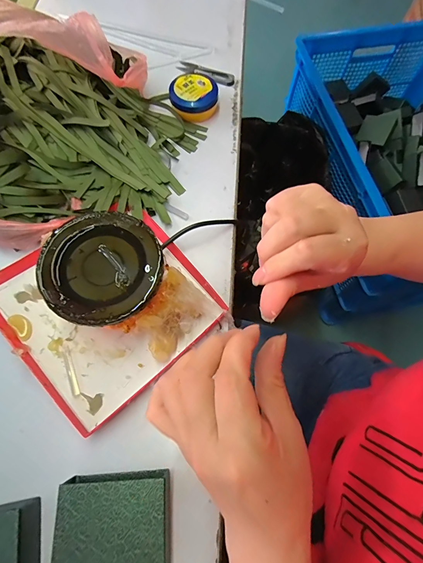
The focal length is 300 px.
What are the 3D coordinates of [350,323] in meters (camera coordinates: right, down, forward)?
(0.480, 0.147, 1.049)

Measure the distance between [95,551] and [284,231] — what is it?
293 millimetres

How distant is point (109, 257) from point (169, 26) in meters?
0.555

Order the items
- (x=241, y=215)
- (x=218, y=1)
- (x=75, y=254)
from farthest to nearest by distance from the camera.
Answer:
(x=241, y=215) → (x=218, y=1) → (x=75, y=254)

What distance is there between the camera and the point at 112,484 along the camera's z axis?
0.262 m

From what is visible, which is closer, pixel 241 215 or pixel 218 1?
pixel 218 1

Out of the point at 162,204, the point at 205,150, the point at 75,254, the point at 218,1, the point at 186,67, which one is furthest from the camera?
the point at 218,1

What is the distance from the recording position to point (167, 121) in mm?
464

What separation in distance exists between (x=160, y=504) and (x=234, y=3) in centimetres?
79.2

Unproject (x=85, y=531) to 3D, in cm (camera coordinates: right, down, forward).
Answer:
(-10.4, 20.7, 25.0)

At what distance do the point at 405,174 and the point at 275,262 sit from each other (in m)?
0.879

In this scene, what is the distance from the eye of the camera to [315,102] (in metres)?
0.849

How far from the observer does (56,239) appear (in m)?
0.295

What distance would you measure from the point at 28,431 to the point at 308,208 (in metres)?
0.385

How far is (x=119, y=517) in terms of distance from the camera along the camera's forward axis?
0.253 m

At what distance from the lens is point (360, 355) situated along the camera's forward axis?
0.496 m

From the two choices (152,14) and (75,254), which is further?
(152,14)

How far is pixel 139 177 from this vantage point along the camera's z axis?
0.409 metres

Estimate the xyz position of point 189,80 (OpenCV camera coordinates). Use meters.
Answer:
(-0.033, -0.301, 0.454)

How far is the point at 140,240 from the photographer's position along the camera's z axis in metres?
0.303

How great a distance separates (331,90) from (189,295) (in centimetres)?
105.6

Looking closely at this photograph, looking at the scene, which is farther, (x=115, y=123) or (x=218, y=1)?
(x=218, y=1)

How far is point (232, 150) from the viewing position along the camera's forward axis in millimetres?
450
